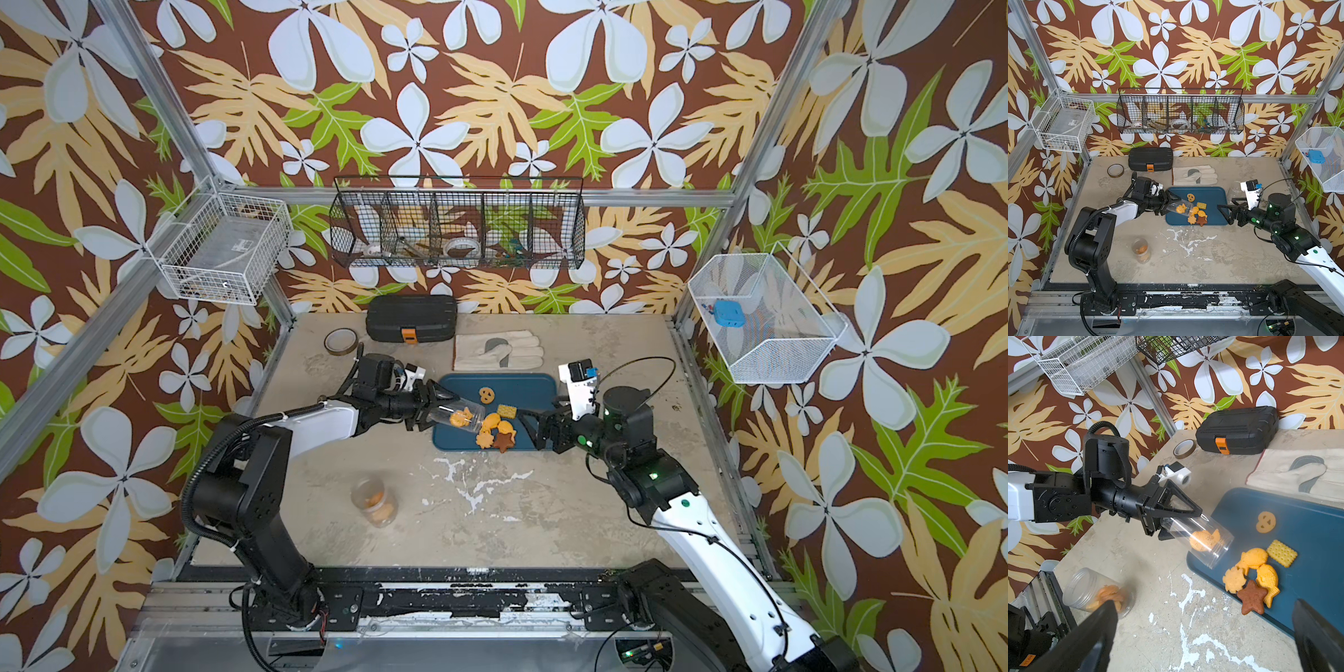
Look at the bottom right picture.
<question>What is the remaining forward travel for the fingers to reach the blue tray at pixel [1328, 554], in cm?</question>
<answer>The blue tray at pixel [1328, 554] is 18.6 centimetres ahead.</answer>
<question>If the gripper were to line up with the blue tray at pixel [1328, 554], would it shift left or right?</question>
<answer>The blue tray at pixel [1328, 554]? right.</answer>
